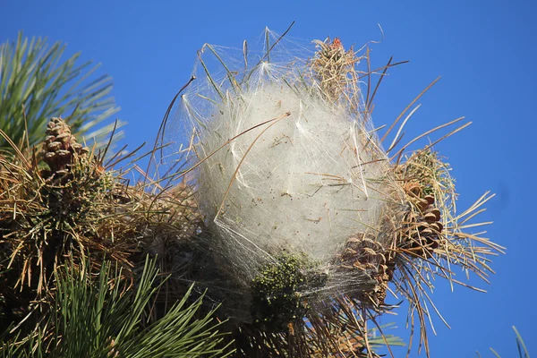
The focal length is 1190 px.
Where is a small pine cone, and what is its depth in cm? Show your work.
Position in the image: (60, 147)
Opposite edges: (57, 117), (63, 174)
Span in pixels = √((63 − 57)² + (174 − 117)²) = 57 px
True span ≈ 5.3 cm
Distance = focal length × true span / span in pixels = 1190 × 5.3 / 57 = 110.6 cm
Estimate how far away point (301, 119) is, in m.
1.143
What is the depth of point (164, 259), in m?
1.165
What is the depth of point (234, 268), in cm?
113.1
